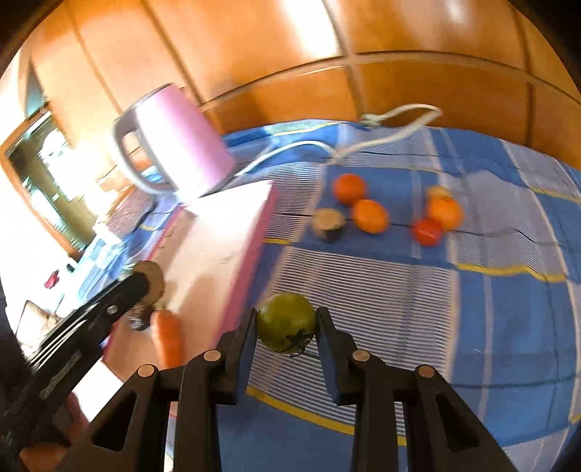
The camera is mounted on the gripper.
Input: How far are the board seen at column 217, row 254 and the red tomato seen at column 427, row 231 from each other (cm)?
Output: About 24.7 centimeters.
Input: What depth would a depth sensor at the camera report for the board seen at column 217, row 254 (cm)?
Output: About 28.1 centimeters.
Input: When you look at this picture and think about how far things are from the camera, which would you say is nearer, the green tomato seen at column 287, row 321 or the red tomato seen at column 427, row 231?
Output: The green tomato.
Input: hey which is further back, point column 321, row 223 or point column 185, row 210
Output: Point column 185, row 210.
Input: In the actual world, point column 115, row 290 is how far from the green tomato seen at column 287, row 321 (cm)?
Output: About 11.0 centimeters.
